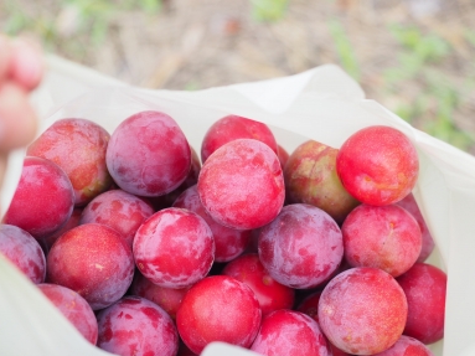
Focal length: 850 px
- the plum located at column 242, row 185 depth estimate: 42.3 cm
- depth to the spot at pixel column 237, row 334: 41.9 cm
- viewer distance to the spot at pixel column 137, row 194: 46.7 cm
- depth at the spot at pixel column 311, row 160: 47.6 cm
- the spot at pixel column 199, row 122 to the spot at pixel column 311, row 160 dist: 8.0 cm
